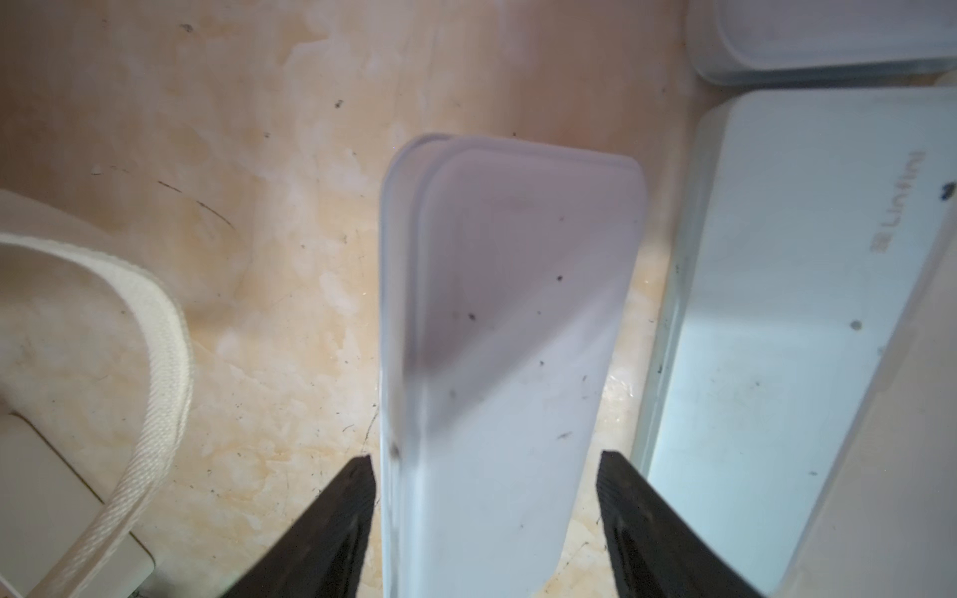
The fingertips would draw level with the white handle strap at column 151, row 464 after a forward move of 3.8 cm.
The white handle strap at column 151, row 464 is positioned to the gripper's left.
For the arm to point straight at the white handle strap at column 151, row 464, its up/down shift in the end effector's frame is 4.2 cm down.
